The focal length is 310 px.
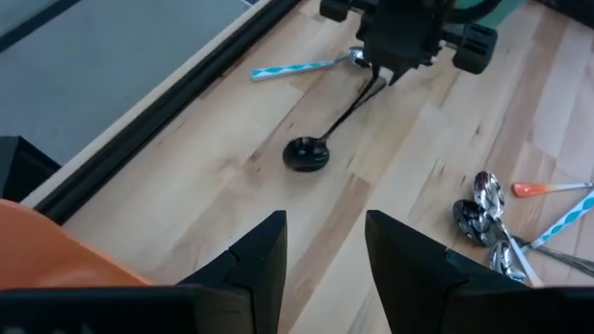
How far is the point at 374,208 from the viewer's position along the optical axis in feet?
1.092

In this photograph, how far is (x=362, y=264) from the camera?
306mm

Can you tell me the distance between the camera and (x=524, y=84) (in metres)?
0.440

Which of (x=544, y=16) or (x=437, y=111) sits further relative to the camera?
(x=544, y=16)

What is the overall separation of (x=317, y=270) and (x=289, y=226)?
0.051 metres

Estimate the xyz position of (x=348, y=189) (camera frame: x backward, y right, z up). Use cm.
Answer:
(-33.8, 5.5, -2.4)

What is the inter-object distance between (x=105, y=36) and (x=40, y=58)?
0.917 ft

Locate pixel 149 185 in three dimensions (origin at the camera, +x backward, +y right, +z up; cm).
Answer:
(-31.4, -14.9, -1.9)

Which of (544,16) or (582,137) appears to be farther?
(544,16)

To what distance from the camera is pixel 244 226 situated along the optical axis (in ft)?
1.012

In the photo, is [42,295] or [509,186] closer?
[42,295]

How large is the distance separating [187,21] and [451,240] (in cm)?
161.3

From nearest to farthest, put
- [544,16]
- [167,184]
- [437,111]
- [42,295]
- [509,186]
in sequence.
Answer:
[42,295] → [167,184] → [509,186] → [437,111] → [544,16]

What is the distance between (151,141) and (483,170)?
0.365 m

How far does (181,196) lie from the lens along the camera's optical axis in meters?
0.313

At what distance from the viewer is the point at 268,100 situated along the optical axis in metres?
0.374

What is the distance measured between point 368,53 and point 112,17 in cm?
165.3

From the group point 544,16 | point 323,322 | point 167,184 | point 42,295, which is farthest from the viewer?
point 544,16

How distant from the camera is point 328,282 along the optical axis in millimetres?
295

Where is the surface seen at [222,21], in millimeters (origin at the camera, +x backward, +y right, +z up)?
(-1560, -371, 726)

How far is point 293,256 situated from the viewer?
0.989 feet

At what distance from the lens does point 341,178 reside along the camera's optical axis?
13.49 inches

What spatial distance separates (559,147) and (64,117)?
1.555 meters
